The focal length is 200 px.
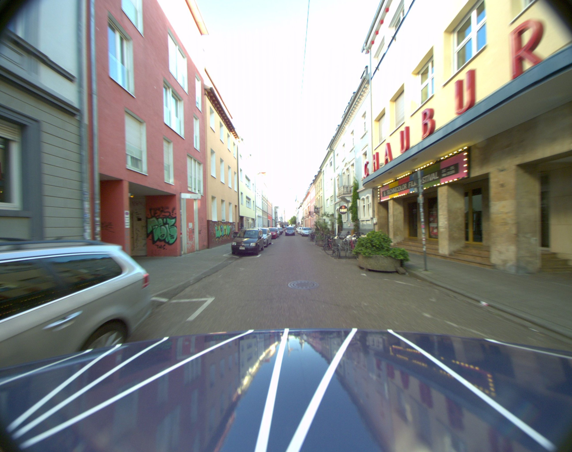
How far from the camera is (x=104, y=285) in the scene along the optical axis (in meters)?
2.30

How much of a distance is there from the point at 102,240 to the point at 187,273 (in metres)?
2.90

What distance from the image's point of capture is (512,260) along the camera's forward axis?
5.46 meters

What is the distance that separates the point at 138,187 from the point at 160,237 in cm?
325

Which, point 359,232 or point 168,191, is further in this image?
point 359,232

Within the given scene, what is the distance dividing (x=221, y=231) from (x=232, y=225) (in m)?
3.13

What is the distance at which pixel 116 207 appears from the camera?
6.80m

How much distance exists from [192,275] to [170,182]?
16.8ft

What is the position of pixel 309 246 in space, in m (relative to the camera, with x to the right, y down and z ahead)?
(1.86, 1.51, 16.33)

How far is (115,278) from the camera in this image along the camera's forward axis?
2.45 metres

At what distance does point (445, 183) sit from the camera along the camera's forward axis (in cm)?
772

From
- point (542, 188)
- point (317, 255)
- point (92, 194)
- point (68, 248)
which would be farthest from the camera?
point (317, 255)

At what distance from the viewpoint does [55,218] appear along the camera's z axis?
4.88m

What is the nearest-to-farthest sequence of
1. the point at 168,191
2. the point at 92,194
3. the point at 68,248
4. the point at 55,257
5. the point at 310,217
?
the point at 55,257
the point at 68,248
the point at 92,194
the point at 168,191
the point at 310,217

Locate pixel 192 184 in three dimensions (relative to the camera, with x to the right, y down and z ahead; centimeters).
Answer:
(-564, -262, 1194)

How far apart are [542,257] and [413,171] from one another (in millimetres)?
5249

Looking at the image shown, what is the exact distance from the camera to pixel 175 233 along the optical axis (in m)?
10.0

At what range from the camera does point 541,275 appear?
5.35 meters

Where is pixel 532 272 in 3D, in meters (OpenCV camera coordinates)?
(6.59, 1.18, 5.40)

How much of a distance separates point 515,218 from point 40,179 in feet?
38.9

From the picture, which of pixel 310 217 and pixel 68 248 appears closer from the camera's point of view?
pixel 68 248

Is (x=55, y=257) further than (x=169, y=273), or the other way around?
(x=169, y=273)

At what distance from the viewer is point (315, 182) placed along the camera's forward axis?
1804 inches
